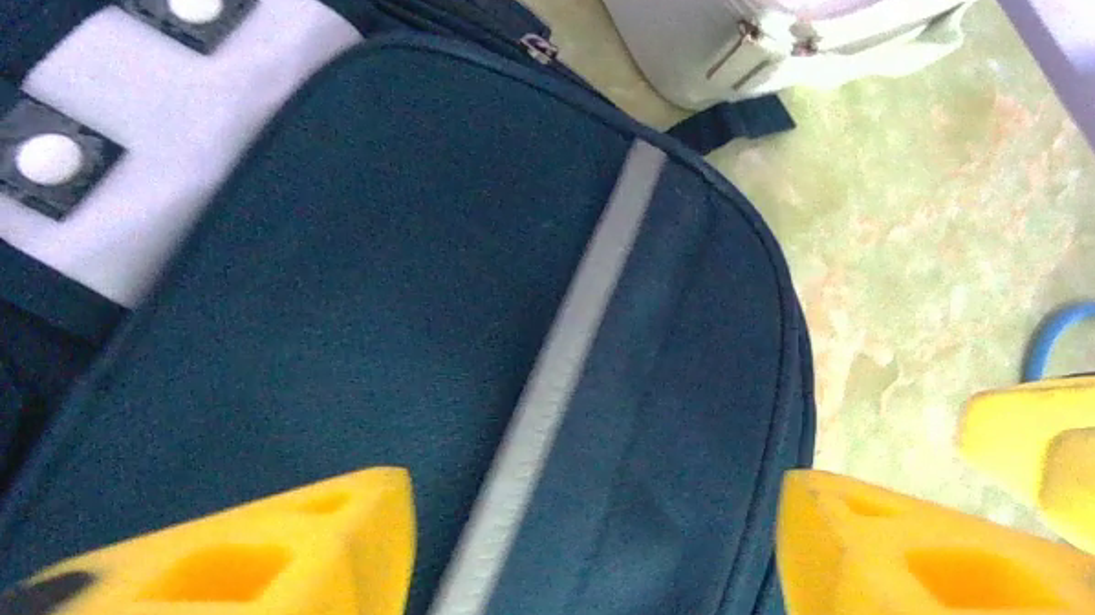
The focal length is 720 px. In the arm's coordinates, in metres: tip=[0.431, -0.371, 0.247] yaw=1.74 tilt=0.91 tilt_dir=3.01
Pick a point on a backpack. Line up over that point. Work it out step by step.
Backpack: at (409, 253)
Going straight down, the gripper lands at: (457, 476)
Error right in the picture: about -0.018 m
Error up in the picture: about 0.058 m
Picture right, in the arm's axes = (cos(yaw), sin(yaw)) = (cos(1.74), sin(1.74)) = (-0.168, 0.986)
Picture up, in the arm's axes = (-sin(yaw), cos(yaw)) = (-0.986, -0.168)
Move = error right * picture right + error up * picture up = -0.018 * (-0.168, 0.986) + 0.058 * (-0.986, -0.168) = (-0.054, -0.027) m
New position = tip + move = (0.431, -0.371) + (-0.054, -0.027) = (0.377, -0.398) m
Length of the move = sqrt((-0.054)^2 + (-0.027)^2) = 0.060 m
Lined up already (within 0.02 m)? 0.060 >= 0.02, so no
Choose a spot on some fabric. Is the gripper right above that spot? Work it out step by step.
Fabric: at (185, 108)
Going straight down, the gripper lands at: (457, 476)
Error right in the picture: about -0.083 m
Error up in the picture: about 0.098 m
Picture right, in the arm's axes = (cos(yaw), sin(yaw)) = (cos(1.74), sin(1.74)) = (-0.168, 0.986)
Picture up, in the arm's axes = (-sin(yaw), cos(yaw)) = (-0.986, -0.168)
Move = error right * picture right + error up * picture up = -0.083 * (-0.168, 0.986) + 0.098 * (-0.986, -0.168) = (-0.083, -0.098) m
New position = tip + move = (0.431, -0.371) + (-0.083, -0.098) = (0.348, -0.469) m
Length of the move = sqrt((-0.083)^2 + (-0.098)^2) = 0.128 m
Lined up (within 0.02 m)? 0.128 >= 0.02, so no
